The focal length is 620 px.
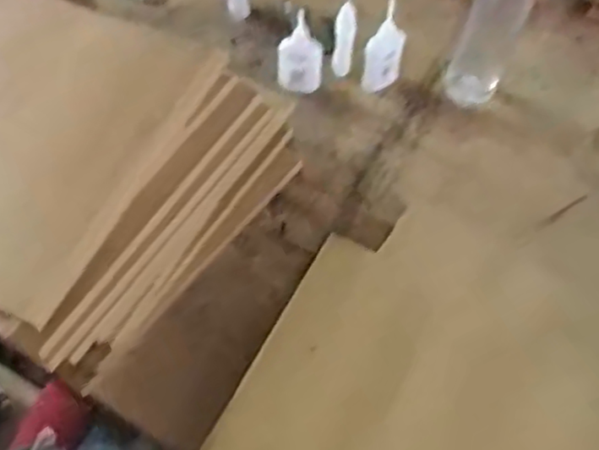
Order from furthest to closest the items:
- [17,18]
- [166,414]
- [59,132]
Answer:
[59,132], [17,18], [166,414]

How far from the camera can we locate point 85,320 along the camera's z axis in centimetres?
46.2

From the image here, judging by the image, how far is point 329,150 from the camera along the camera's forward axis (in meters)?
0.645

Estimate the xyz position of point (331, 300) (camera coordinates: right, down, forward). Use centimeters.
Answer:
(2.6, 6.2, 51.7)

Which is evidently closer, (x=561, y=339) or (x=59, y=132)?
(x=561, y=339)

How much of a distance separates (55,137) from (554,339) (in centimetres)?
52.3

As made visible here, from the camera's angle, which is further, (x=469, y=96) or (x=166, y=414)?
(x=469, y=96)

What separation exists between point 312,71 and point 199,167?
218mm

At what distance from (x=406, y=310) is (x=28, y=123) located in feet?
1.419

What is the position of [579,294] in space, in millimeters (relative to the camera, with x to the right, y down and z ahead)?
(238, 59, 551)

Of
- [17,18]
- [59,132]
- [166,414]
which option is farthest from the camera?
[59,132]

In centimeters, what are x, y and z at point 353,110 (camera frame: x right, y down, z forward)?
(5.9, -12.5, 67.1)

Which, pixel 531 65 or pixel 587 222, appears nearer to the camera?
pixel 587 222

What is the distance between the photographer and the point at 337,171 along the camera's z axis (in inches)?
24.78

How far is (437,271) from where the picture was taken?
21.73 inches

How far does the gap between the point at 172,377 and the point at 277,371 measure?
99mm

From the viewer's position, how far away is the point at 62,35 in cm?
60.1

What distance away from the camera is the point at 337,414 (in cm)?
46.2

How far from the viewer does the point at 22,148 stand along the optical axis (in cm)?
64.3

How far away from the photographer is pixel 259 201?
1.974 ft

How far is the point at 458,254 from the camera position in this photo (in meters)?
0.568

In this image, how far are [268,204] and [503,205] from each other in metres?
0.226

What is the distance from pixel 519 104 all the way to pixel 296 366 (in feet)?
1.268
